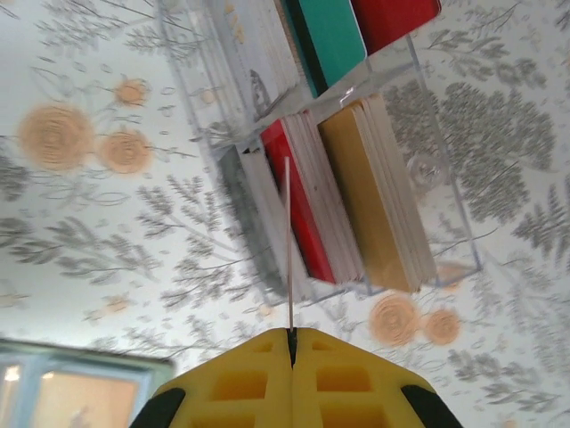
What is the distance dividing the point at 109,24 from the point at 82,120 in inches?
2.51

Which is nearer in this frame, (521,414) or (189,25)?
(189,25)

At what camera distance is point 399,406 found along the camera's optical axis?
0.06 m

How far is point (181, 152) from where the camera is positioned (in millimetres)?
228

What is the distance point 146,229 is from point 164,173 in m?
0.04

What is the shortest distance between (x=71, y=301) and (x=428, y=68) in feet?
0.97

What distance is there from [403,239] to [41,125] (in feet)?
0.73

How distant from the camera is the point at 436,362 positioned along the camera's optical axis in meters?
0.27

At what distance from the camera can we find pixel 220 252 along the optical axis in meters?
0.23

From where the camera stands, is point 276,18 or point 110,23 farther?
point 110,23

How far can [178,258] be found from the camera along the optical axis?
0.23 metres

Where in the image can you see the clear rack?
[427, 178]

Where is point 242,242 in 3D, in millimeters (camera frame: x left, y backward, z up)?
(30, -237, -19)

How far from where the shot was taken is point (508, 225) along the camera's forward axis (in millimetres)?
274

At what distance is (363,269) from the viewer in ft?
0.57

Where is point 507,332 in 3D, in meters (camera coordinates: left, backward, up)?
(-0.176, -0.276, -0.095)

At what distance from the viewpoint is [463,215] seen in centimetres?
26.7

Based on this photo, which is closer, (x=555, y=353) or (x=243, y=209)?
(x=243, y=209)
